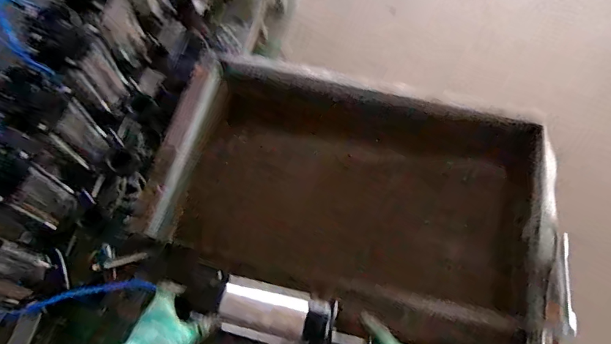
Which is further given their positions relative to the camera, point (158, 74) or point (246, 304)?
point (158, 74)

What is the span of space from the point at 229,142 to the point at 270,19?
1.149 meters

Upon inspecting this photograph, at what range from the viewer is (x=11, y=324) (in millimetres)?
701

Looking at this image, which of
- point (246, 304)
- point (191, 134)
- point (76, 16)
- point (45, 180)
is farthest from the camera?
point (191, 134)

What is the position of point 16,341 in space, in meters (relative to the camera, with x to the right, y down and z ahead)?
(-0.488, 0.287, 0.697)

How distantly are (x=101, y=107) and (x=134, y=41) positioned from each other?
6.31 inches

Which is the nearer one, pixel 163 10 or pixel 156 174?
pixel 156 174

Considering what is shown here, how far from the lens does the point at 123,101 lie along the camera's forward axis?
34.20 inches

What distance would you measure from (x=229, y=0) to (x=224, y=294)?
1.592 metres

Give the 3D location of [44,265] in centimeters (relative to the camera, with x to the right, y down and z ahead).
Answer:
(-44.7, 16.0, 71.4)

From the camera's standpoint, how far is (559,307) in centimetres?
70.0

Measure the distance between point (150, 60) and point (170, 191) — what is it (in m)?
0.304

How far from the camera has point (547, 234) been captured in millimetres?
754

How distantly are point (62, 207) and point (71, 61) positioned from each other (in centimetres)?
26.1

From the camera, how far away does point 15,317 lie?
2.309 ft

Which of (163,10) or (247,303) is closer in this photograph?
(247,303)

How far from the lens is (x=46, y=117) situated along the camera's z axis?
0.707 metres

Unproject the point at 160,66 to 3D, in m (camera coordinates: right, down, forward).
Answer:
(-0.328, -0.236, 0.968)

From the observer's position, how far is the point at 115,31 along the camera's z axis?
0.840 metres

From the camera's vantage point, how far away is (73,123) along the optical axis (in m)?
0.738

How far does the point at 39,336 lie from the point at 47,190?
25.2 cm

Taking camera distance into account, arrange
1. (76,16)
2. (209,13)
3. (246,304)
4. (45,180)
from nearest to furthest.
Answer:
(246,304), (45,180), (76,16), (209,13)

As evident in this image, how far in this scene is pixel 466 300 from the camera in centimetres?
101.5
